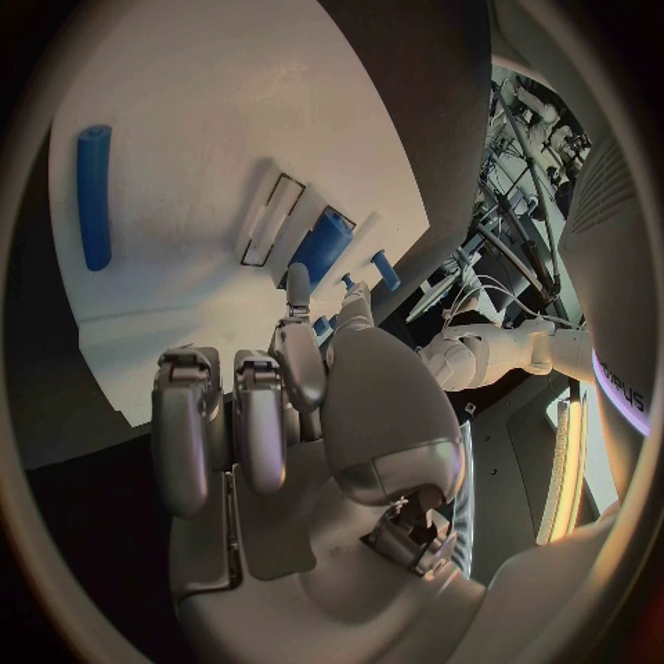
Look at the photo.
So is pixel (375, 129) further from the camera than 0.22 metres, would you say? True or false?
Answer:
False.
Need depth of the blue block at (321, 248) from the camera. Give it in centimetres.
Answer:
12.1 centimetres.
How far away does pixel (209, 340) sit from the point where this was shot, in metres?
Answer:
0.169 metres.
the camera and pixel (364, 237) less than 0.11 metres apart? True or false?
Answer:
False.
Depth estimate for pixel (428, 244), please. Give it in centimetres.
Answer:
34.3 centimetres.
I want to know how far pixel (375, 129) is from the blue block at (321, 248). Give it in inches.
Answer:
3.1 inches.
